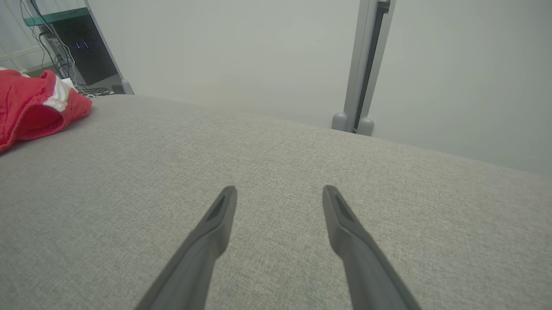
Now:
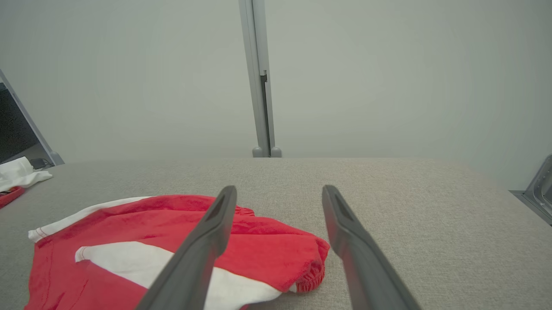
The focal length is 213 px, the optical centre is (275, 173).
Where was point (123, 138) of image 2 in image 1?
[188, 76]
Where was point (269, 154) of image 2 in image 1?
[355, 125]
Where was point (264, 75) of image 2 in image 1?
[385, 3]
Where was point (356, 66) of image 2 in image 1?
out of view
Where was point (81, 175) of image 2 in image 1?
[120, 112]
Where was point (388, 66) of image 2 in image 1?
out of view
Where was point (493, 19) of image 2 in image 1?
out of view
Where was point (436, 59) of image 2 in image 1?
out of view
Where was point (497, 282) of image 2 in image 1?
out of view
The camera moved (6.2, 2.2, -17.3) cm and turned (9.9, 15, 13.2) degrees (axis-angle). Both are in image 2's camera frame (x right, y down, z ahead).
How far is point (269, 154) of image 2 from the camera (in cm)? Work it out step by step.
Match in image 1: (355, 125)
Lens distortion: small
With the camera's turn undone = (355, 125) rotated by (-9.9, -15, -13.2) degrees = (287, 155)
Shift in x = 287 - 269 = 18 px
Pixels from centre = 287 - 275 = 12 px
Depth = (focal length · move right - pixels from centre · move ahead) / shift = (213 · 6.2 - 12 · (-17.3)) / 18 = (1320.6 - (-207.6)) / 18 = 1528.2 / 18 = 84.9 cm
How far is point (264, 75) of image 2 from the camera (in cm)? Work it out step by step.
Match in image 1: (385, 3)
Lens distortion: too large to triangulate
Estimated depth ≈ 67.1 cm
